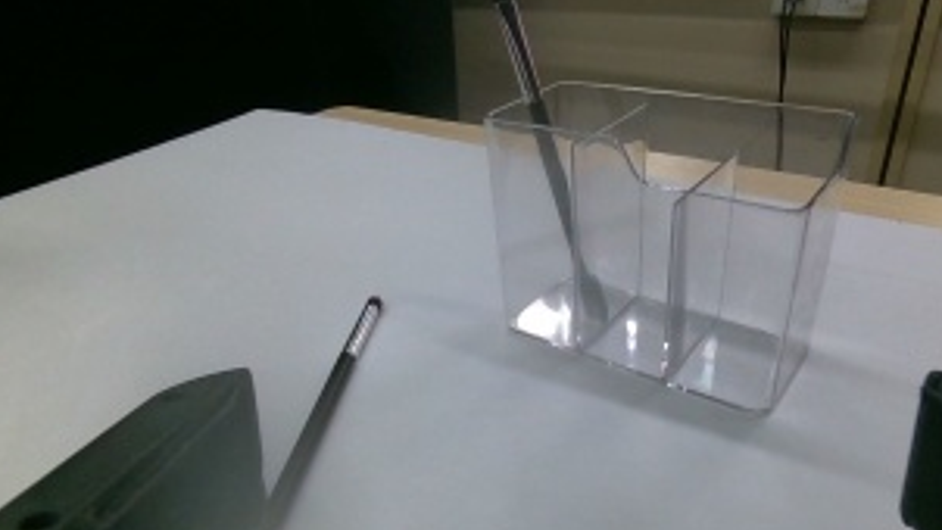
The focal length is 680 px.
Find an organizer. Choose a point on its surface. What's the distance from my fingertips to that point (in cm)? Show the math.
Where the fingertips would meet: at (573, 387), depth ≈ 11.2 cm
Organizer: at (634, 197), depth ≈ 24.2 cm
Ahead = object depth - fingertip depth = 24.2 - 11.2 = 13.0 cm
Right of the fingertips ≈ 3.2 cm
Down from the fingertips ≈ -6.0 cm
Distance = √(ahead² + right² + down²) = √(13.0² + 3.2² + (-6.0)²) = 14.7 cm
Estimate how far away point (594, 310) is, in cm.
28.2
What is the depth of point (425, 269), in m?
0.376
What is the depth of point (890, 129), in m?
1.334
